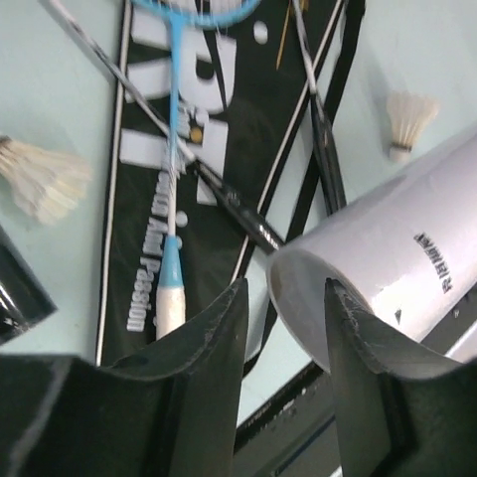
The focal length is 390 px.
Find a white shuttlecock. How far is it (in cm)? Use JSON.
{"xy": [48, 181], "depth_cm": 30.3}
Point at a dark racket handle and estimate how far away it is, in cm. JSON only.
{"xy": [258, 229], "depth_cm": 40.1}
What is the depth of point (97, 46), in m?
0.34
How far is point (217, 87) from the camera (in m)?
0.40
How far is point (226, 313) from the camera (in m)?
0.11
